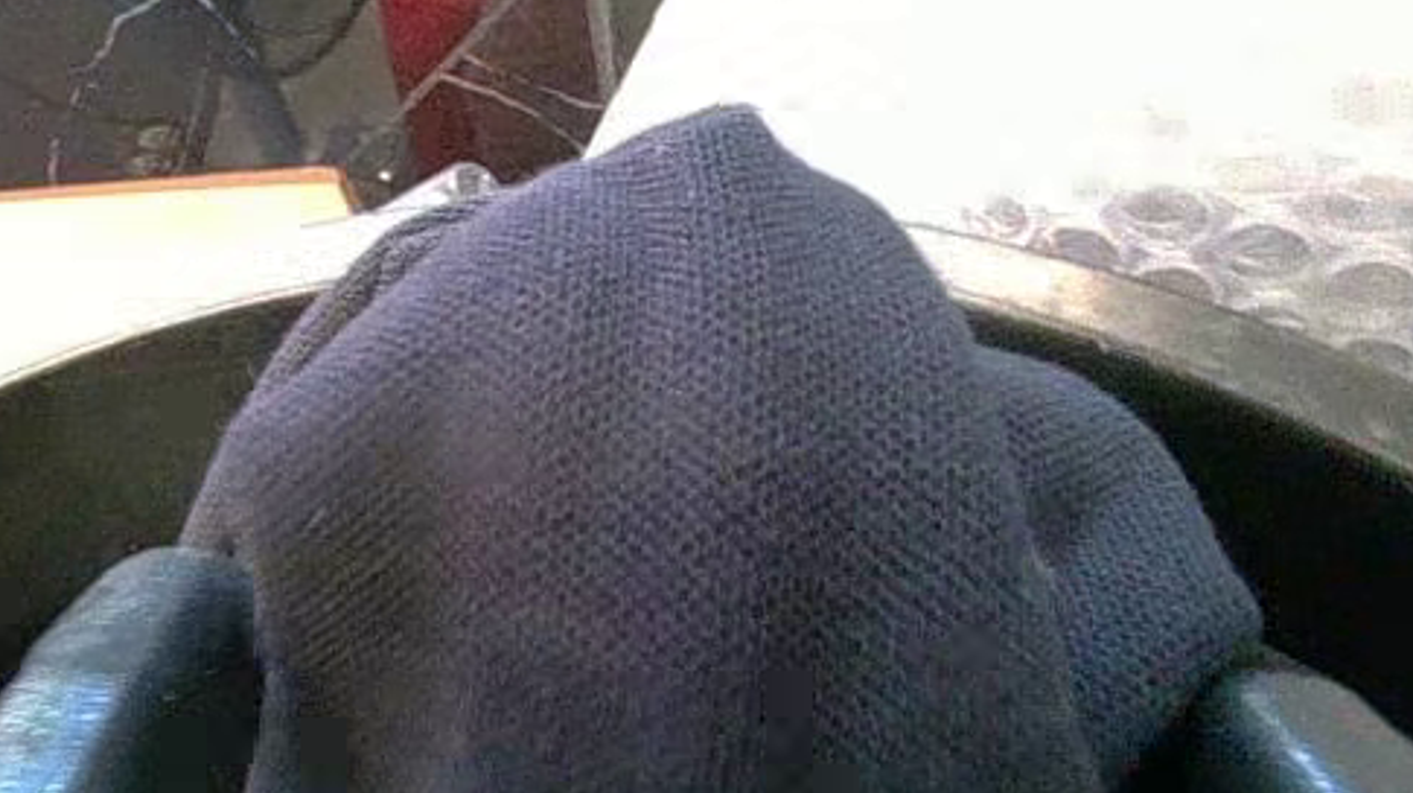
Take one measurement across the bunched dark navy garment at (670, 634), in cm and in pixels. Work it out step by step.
Real size ≈ 7.0 cm
Endpoints: (262, 687), (1230, 563)
Size in pixels = √((1230 − 262)² + (687 − 563)²) = 976 px
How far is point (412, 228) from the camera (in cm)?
9.4
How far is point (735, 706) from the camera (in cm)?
7.0
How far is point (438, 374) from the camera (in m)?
0.08
